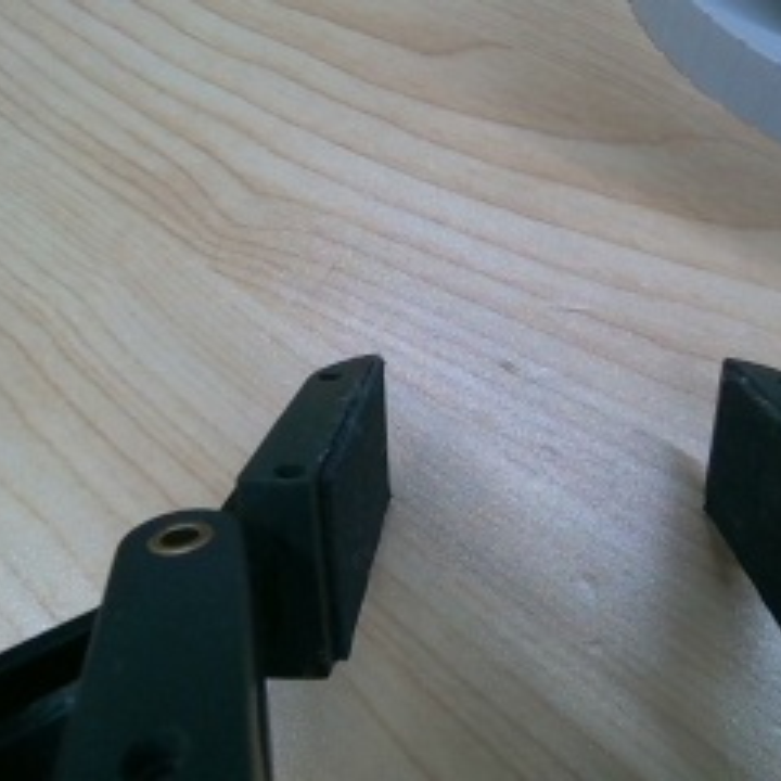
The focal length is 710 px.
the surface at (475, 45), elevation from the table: 0.000 m.
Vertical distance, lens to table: 0.102 m.
